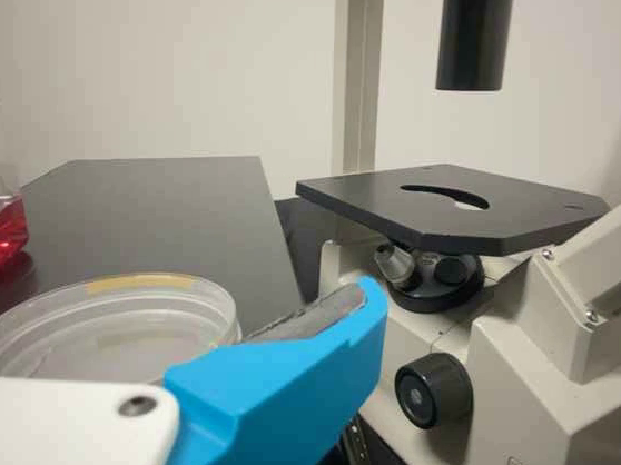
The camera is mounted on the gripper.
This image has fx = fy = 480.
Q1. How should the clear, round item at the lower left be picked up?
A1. Hold it gently by its sides and keep it level so nothing inside spills.

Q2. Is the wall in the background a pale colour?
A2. Yes, the wall in the background is pale.

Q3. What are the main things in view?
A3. A microscope, a clear round dish, a container of red liquid, a dark tabletop and a blue gripper finger

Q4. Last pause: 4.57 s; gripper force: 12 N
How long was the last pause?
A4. The last pause was 4.57 s.

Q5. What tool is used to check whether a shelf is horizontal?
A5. A spirit level

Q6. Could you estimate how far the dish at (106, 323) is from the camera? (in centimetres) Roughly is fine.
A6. Roughly 22 cm

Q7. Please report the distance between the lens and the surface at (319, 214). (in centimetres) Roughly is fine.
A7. Roughly 94 cm

